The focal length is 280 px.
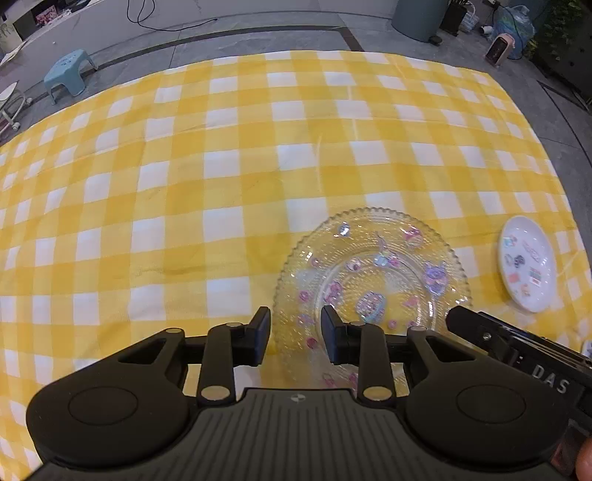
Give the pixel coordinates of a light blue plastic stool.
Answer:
(69, 73)

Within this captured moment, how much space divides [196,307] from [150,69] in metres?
1.120

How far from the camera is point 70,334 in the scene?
16.3 centimetres

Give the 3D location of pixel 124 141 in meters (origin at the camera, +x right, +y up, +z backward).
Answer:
(-0.173, 0.106, -0.223)

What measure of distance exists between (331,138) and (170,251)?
16.7 cm

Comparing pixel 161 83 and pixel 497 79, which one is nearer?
pixel 161 83

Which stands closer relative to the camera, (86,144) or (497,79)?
(86,144)

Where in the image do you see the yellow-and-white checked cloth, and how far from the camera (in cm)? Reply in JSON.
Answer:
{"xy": [222, 167], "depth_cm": 21.7}

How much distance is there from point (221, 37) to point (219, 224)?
45.82 inches

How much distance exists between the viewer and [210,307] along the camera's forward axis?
18.1 centimetres

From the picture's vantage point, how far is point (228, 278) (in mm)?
189

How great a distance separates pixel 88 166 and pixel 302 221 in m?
0.223

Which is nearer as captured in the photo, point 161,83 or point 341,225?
point 341,225

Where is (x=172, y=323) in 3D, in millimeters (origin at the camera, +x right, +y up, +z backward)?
(-88, -54, -175)

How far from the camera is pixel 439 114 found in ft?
0.857

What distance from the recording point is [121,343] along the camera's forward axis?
0.546ft

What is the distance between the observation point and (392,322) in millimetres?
184

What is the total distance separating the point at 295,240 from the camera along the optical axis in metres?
0.201

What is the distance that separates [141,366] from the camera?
0.213 ft
